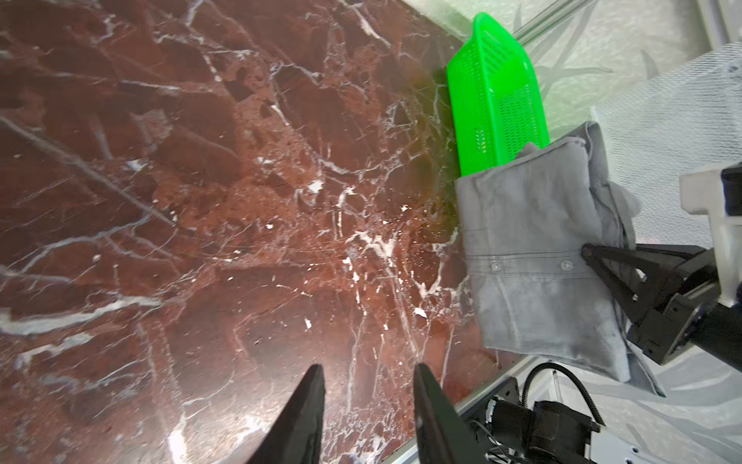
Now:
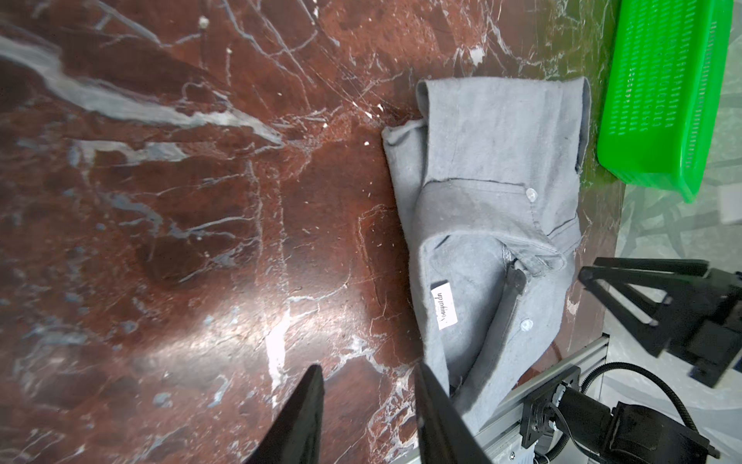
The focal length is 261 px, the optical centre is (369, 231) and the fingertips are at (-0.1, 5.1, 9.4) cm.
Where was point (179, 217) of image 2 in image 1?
[91, 375]
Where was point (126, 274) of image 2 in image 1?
[56, 424]
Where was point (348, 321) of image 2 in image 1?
[239, 406]
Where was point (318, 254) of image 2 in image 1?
[203, 365]
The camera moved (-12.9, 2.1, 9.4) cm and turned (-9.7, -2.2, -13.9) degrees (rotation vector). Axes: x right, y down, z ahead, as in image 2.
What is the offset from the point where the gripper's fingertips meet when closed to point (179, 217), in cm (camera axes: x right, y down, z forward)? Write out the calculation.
Same point in image 1: (91, 375)
Lens distortion: small
Without the rotation = (91, 375) rotated by (9.7, 2.2, 13.9) degrees = (106, 257)
Shift in x = 106 − 179 = -73 px
Pixels from centre = 106 − 369 = -263 px
Depth = (focal length × move right − pixels from centre × move ahead) ÷ shift = (261 × (-12.9) − (-263) × 9.4) ÷ (-73) = (-3366.9 − (-2472.2)) ÷ (-73) = -894.7 ÷ (-73) = 12.3 cm
Right of the camera = (x − centre x) × depth ÷ focal length = (179 − 369) × 12.3 ÷ 261 = -9.0 cm
Down from the camera = (y − centre y) × depth ÷ focal length = (217 − 231) × 12.3 ÷ 261 = -0.7 cm
Offset = (right, down, depth) − fingertips = (-9.0, -0.7, 12.3) − (-0.1, 5.1, 9.4) = (-8.9, -5.8, 2.9) cm
Between the fingers? no
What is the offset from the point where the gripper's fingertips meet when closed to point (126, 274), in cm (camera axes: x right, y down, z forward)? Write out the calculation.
Same point in image 1: (56, 424)
Lens distortion: small
Without the rotation = (56, 424) rotated by (9.7, 2.2, 13.9) degrees = (74, 290)
Shift in x = 74 − 126 = -52 px
Pixels from centre = 74 − 369 = -295 px
Depth = (focal length × move right − pixels from centre × move ahead) ÷ shift = (261 × (-12.9) − (-295) × 9.4) ÷ (-52) = (-3366.9 − (-2773)) ÷ (-52) = -593.9 ÷ (-52) = 11.4 cm
Right of the camera = (x − centre x) × depth ÷ focal length = (126 − 369) × 11.4 ÷ 261 = -10.6 cm
Down from the camera = (y − centre y) × depth ÷ focal length = (274 − 231) × 11.4 ÷ 261 = 1.9 cm
Offset = (right, down, depth) − fingertips = (-10.6, 1.9, 11.4) − (-0.1, 5.1, 9.4) = (-10.5, -3.2, 2.0) cm
Between the fingers? no
